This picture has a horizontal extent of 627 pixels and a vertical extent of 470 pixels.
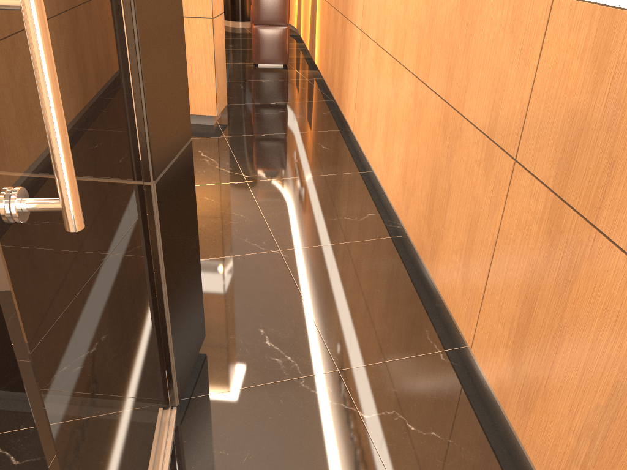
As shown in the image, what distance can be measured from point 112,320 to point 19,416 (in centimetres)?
113

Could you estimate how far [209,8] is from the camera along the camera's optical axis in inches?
176

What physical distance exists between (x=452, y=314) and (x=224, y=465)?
118 cm

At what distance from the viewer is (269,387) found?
7.04 ft

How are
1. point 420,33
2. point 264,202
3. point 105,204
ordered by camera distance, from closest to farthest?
point 105,204
point 420,33
point 264,202

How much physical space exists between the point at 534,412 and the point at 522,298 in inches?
14.3

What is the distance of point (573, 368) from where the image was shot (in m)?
1.53

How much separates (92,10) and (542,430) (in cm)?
168

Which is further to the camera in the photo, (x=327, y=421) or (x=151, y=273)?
(x=327, y=421)

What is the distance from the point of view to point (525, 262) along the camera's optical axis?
70.1 inches

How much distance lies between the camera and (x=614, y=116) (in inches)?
52.6

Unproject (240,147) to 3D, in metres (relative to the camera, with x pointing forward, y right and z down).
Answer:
(4.52, -0.60, -0.73)

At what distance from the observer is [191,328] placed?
2083 millimetres

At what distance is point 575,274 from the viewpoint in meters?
1.51

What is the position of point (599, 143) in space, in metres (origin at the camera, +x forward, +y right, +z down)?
(1.39, 0.74, -0.24)

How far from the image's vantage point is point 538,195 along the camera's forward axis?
1.69 metres

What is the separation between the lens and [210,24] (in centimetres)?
454

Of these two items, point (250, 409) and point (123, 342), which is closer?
point (123, 342)

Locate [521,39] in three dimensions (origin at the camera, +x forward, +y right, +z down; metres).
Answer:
(1.78, 0.68, -0.64)

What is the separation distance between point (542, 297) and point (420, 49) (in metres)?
1.63

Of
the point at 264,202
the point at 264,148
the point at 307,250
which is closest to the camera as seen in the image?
the point at 307,250

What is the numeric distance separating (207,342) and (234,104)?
377 cm

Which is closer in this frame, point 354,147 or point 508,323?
point 508,323
